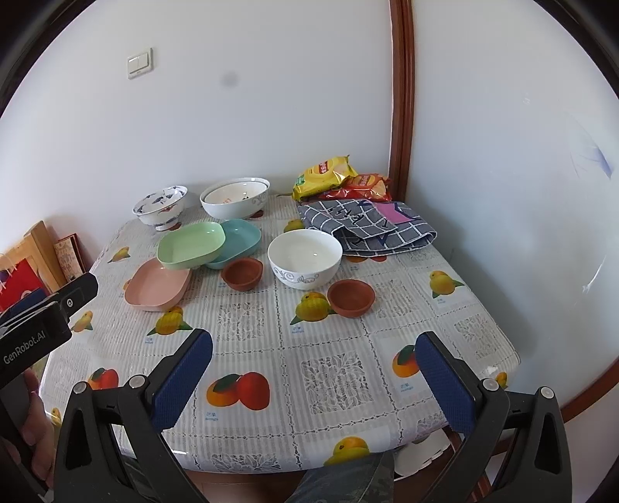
### Is the spot at pixel (467, 303) out past 600 mm from the camera? Answer yes or no.
no

### Please estimate how far the spot at pixel (497, 374) lies from the spot at pixel (467, 303). Use mm.
146 mm

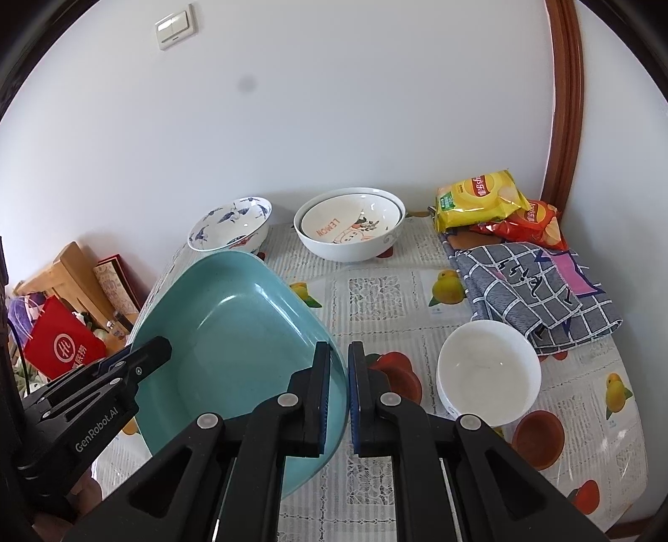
### Is the spot at pixel (343, 182) out past 300 mm from the camera? Answer yes or no.
yes

### Please estimate how far the spot at pixel (480, 228) lies from the spot at pixel (266, 162). Use mm.
449 mm

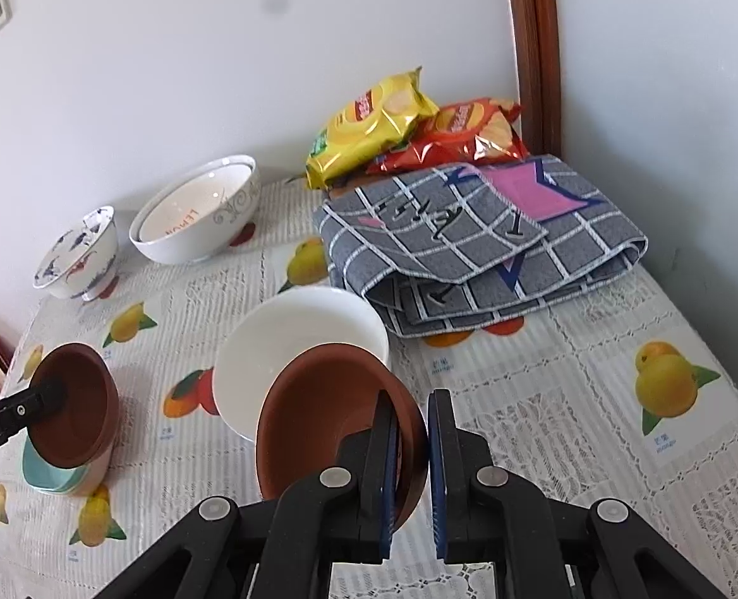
### Is the spot at pixel (212, 103) out past 1000 mm from the camera? Answer yes or no.
no

### Please estimate how far the spot at pixel (415, 392) lies from the spot at pixel (549, 59). Use mm.
527 mm

